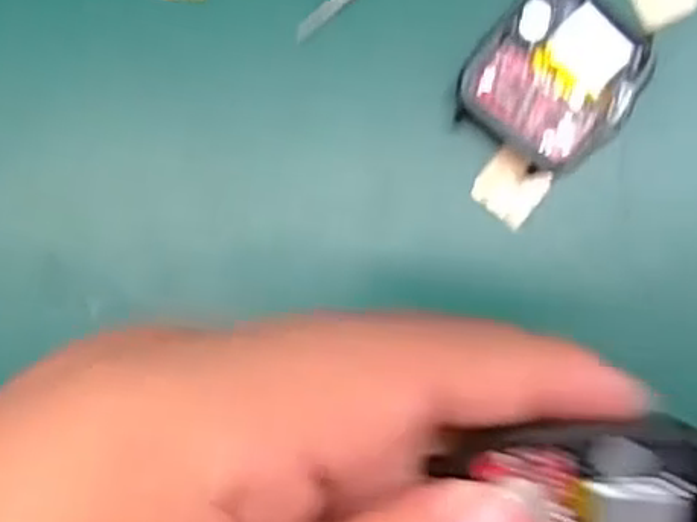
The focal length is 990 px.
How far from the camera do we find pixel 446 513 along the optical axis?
14.9 cm

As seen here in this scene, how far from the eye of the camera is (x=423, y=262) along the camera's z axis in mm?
255

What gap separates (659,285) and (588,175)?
33 millimetres

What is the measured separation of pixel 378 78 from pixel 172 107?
0.180 ft

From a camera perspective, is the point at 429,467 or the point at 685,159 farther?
the point at 685,159

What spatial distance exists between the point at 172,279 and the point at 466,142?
0.276 feet

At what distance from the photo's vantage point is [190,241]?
0.852ft

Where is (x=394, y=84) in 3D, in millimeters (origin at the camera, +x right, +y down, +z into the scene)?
(12, -46, 256)

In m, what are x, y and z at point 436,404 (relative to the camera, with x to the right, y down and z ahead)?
(0.013, 0.021, 0.146)

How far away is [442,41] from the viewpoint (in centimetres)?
25.3

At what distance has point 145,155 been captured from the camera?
26.1 cm

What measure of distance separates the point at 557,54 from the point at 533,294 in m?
0.061

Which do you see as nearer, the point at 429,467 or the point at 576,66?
the point at 429,467

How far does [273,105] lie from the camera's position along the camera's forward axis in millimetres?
258

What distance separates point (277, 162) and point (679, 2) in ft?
0.369

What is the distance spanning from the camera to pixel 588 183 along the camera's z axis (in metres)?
0.253

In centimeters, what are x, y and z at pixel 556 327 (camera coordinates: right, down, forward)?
(5.3, 1.7, 25.3)

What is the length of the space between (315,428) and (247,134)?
0.137 metres

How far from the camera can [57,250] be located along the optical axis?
0.861 feet

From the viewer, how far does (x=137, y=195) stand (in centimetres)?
26.1
